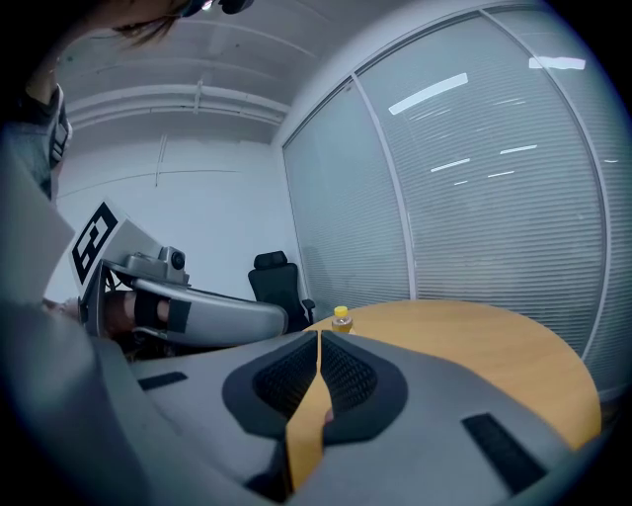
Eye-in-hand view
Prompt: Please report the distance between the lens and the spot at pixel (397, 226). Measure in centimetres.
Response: about 79.1 cm

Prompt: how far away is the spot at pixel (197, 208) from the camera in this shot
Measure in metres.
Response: about 1.234 m

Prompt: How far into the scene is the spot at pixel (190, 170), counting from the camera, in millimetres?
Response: about 1185 mm

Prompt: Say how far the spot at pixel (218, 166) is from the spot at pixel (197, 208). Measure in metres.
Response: about 0.546 m

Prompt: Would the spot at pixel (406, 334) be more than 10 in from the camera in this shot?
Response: yes

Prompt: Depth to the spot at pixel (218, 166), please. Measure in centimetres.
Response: about 135.4 cm

